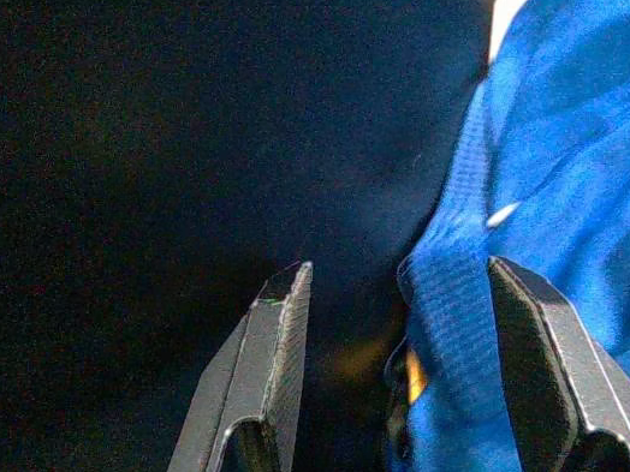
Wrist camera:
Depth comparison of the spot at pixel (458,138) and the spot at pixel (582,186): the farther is the spot at pixel (458,138).
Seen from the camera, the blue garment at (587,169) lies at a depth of 16.7 centimetres.
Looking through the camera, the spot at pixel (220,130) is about 9.4 centimetres away.
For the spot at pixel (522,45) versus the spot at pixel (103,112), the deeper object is the spot at pixel (522,45).
